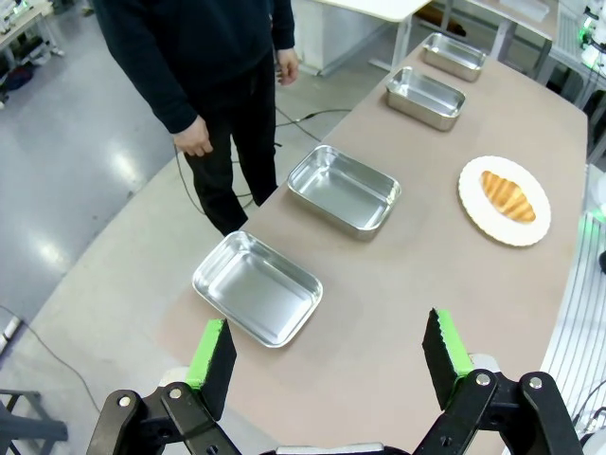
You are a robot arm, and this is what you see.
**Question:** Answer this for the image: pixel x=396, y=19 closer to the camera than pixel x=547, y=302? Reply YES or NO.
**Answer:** NO

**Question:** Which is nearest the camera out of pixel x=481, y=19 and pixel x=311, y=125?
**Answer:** Pixel x=311, y=125

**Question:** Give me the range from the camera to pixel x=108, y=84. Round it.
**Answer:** 2.4 m

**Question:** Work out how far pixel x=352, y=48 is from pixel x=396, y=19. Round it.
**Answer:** 1.4 m

